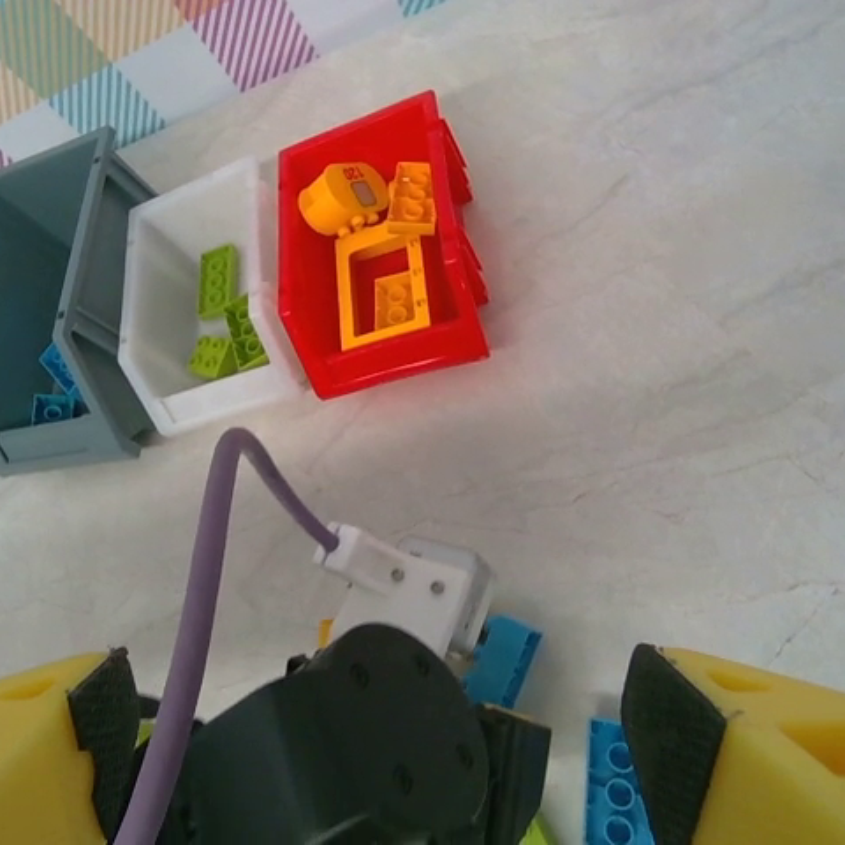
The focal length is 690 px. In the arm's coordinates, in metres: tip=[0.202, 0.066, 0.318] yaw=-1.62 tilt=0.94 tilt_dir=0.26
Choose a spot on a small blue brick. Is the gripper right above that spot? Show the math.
Small blue brick: at (615, 817)
Going straight down, the gripper lands at: (613, 716)
Offset right in the picture ≈ -0.003 m
Offset up in the picture ≈ -0.044 m
Picture right, in the arm's axes = (cos(yaw), sin(yaw)) = (cos(-1.62), sin(-1.62)) = (-0.049, -0.999)
Picture up, in the arm's axes = (-sin(yaw), cos(yaw)) = (0.999, -0.049)
Move = offset right · picture right + offset up · picture up = -0.003 · (-0.049, -0.999) + (-0.044) · (0.999, -0.049) = (-0.044, 0.005) m
Goal = tip + move = (0.202, 0.066) + (-0.044, 0.005) = (0.158, 0.071) m
Length of the move = √((-0.044)² + 0.005²) = 0.044 m
Lined up (within 0.02 m)? 0.044 ≥ 0.02, so no
